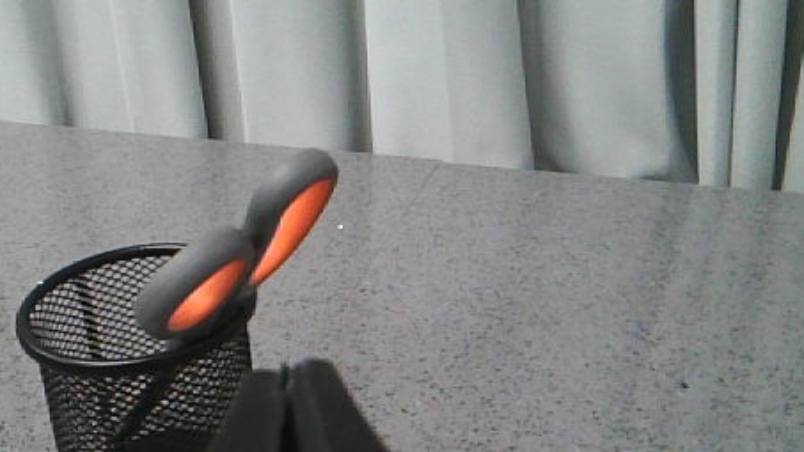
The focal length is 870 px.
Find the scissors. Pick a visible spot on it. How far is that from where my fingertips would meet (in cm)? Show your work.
Where the fingertips would meet: pixel (297, 429), depth ≈ 11.7 cm
Scissors: pixel (217, 273), depth ≈ 24.4 cm
Forward = object depth − fingertip depth = 24.4 − 11.7 = 12.7 cm
Right of the fingertips ≈ -2.2 cm
Down from the fingertips ≈ -0.9 cm
Distance = √(forward² + right² + down²) = √(12.7² + (-2.2)² + (-0.9)²) = 12.9 cm
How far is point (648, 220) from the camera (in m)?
0.564
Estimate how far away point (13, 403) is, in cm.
43.0
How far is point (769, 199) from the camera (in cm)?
58.2
